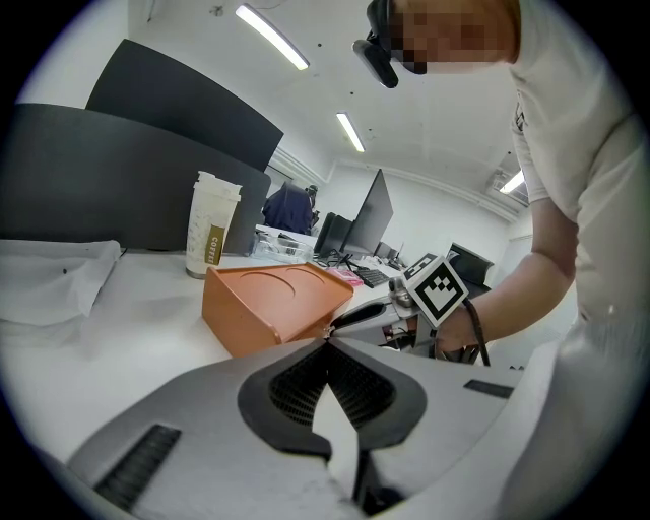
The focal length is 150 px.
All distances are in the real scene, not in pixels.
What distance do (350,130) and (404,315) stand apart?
347.9cm

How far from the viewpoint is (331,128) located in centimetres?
319.4

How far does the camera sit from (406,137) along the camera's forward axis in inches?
103.62

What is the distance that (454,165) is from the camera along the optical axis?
2647 mm

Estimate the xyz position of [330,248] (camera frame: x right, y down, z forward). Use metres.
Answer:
(0.024, -0.062, 0.853)

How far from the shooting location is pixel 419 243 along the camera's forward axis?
10.968 ft

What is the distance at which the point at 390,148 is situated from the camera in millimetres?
3242

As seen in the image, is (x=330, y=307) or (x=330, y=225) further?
(x=330, y=225)

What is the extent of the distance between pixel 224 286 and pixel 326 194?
4.760 metres

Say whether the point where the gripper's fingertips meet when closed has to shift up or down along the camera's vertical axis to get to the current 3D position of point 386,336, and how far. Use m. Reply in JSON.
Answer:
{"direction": "down", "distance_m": 0.055}

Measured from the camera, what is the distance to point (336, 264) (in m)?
0.832

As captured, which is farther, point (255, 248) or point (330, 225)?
point (330, 225)

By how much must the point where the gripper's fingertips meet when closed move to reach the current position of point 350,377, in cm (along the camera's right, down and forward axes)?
(0.7, 1.7, -3.3)

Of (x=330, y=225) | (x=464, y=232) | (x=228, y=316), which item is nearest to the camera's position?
(x=228, y=316)

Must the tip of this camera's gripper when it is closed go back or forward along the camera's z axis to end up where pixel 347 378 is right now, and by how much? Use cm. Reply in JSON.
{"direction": "back", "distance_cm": 3.0}

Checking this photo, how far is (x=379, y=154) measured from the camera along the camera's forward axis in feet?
11.999

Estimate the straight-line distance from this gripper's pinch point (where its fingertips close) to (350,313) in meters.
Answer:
0.146

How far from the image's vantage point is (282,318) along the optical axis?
6.34 inches

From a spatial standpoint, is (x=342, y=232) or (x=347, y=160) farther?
(x=347, y=160)

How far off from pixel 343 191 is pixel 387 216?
3.644 metres

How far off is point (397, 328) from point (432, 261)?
10.0cm

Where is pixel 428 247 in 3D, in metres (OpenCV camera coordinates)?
(2.426, -0.287, 3.261)

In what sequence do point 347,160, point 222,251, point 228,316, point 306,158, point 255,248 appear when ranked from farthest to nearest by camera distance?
point 347,160, point 306,158, point 255,248, point 222,251, point 228,316

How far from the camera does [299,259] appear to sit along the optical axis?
0.598 metres

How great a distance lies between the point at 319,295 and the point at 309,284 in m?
0.034

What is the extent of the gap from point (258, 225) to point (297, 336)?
107.7 cm

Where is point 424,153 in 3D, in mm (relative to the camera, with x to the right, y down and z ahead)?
(2332, -2523, 2865)
